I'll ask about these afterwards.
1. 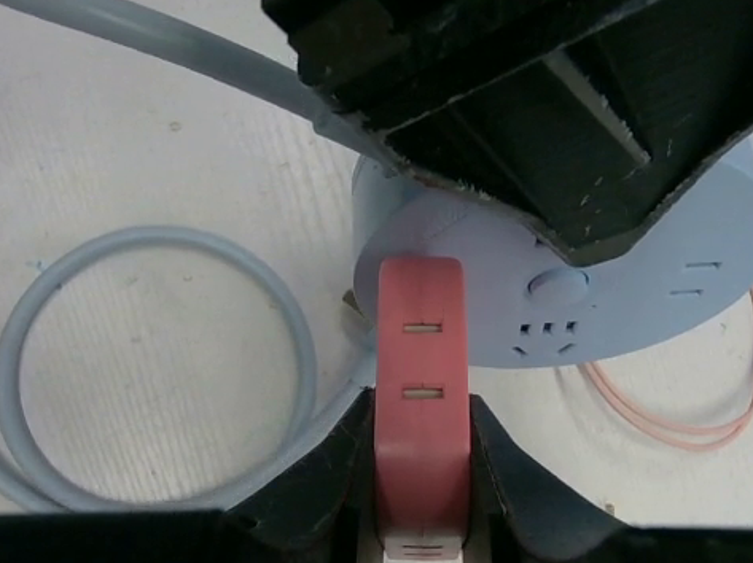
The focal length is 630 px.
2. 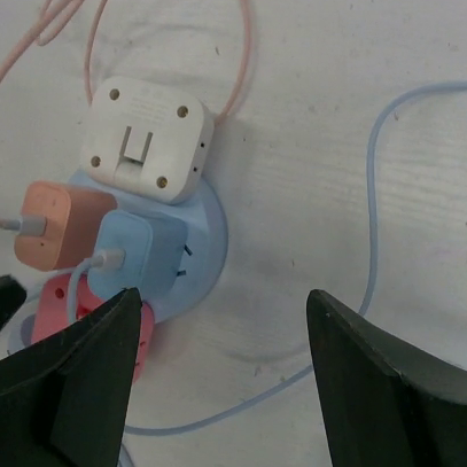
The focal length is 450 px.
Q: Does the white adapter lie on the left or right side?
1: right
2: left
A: 2
